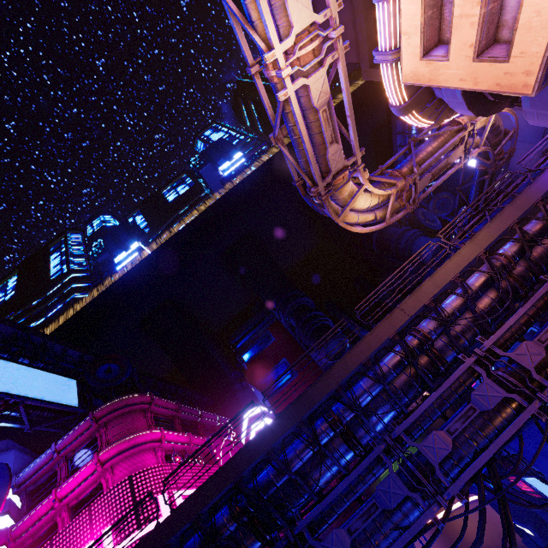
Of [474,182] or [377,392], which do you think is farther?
[474,182]

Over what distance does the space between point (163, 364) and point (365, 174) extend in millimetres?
77942

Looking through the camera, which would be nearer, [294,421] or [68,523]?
[294,421]

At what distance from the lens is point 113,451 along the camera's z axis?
26344mm

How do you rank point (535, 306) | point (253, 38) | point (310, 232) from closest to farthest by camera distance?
point (253, 38) → point (535, 306) → point (310, 232)

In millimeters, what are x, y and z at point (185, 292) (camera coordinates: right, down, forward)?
(-21488, 4464, 66438)

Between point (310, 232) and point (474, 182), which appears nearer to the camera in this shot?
point (474, 182)

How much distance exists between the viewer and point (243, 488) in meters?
10.1

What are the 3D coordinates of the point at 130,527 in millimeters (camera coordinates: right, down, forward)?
(-10943, 19371, 20906)

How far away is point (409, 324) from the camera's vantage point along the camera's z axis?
11414 millimetres

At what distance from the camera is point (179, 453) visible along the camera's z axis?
31500mm

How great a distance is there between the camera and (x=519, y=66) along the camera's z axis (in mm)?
5688

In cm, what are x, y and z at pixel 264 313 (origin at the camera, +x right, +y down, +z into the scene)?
(-252, 1020, 7019)

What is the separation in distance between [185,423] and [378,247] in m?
47.7

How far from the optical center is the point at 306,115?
10.5m

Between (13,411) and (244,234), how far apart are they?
49.5 metres

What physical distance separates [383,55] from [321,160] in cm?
403

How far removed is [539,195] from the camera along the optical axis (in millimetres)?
11648

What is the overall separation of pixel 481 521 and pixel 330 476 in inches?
197

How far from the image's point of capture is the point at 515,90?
601 centimetres

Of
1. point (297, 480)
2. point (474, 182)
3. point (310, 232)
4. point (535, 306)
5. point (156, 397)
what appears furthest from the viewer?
point (310, 232)

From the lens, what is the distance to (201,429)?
3881 cm

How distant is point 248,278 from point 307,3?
5927 centimetres
